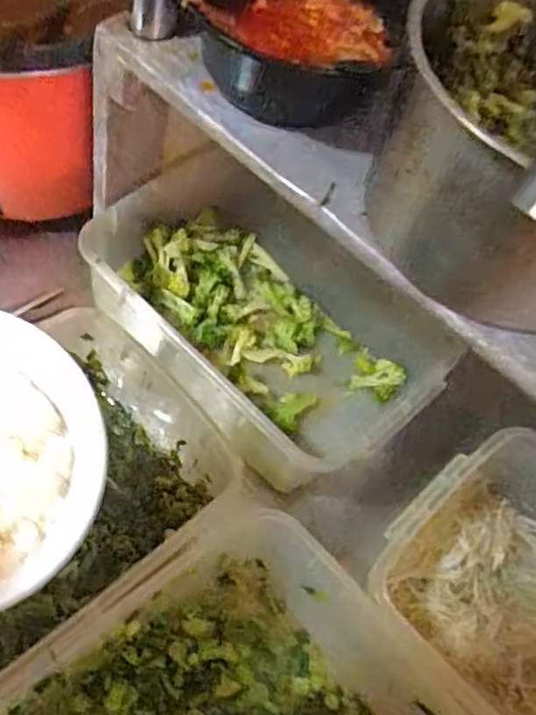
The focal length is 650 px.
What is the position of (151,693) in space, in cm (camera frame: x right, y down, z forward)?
(-8.8, 25.1, 45.3)

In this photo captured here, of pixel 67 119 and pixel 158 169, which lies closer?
pixel 67 119

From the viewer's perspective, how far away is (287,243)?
2.315 feet

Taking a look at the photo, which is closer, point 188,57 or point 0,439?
point 0,439

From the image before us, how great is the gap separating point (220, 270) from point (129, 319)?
148 millimetres

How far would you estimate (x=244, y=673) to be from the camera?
1.598 ft

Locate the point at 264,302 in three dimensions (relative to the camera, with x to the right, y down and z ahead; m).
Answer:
(-0.012, -0.053, 0.692)

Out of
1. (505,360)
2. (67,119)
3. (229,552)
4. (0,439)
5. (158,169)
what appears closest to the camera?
(0,439)

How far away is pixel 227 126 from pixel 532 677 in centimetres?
48.4

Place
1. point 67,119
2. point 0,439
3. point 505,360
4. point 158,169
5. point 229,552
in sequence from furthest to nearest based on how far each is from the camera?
point 158,169
point 67,119
point 229,552
point 505,360
point 0,439

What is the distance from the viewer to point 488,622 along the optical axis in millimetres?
550

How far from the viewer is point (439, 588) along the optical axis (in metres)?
0.547

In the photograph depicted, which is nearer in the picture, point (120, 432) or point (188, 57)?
point (188, 57)

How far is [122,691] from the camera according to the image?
44.7cm

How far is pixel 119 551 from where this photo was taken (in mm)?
477

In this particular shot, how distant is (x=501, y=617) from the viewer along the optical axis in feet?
1.840

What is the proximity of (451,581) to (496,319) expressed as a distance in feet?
0.830

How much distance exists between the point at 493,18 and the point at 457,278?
0.153 metres

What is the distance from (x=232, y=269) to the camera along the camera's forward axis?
692mm

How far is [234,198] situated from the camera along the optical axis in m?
0.686

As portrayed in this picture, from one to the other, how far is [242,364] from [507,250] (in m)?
0.324

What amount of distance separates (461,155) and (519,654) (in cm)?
41.1

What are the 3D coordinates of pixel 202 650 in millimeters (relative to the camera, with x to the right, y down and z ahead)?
(-53, 226, 478)
